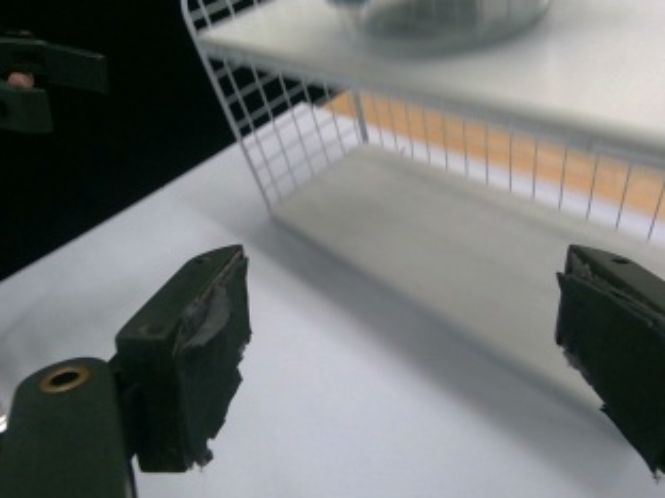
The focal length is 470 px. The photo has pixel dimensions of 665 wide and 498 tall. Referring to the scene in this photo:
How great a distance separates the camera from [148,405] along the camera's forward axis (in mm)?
71

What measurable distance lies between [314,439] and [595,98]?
272 mm

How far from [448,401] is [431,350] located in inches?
1.74

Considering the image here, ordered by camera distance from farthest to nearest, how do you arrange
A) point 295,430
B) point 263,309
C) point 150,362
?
point 263,309 > point 295,430 > point 150,362

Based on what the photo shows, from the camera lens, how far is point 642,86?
0.586ft

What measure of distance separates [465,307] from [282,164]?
325 millimetres

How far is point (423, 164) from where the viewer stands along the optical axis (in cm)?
50.2

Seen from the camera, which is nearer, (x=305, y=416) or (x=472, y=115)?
(x=472, y=115)

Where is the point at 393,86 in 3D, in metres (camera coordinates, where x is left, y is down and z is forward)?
(-0.032, -0.085, 0.240)

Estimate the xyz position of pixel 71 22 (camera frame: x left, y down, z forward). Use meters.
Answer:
(0.533, -0.465, 0.980)

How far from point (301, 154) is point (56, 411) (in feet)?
1.807

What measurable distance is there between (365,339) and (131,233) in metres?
0.340

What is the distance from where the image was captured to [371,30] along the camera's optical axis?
0.291 meters

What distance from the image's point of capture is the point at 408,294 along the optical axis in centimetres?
38.1

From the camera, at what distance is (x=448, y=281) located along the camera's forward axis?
14.88 inches

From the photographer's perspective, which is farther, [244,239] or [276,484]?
[244,239]

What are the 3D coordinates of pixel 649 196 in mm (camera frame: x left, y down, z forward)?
(-283, -47, 393)

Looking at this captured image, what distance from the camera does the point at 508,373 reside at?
0.321 meters

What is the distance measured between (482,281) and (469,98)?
0.197 metres

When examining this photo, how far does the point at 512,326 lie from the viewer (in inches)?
13.07

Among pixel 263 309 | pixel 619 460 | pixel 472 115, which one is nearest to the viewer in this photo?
pixel 472 115

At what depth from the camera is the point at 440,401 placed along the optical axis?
321mm

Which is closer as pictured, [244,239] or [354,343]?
[354,343]
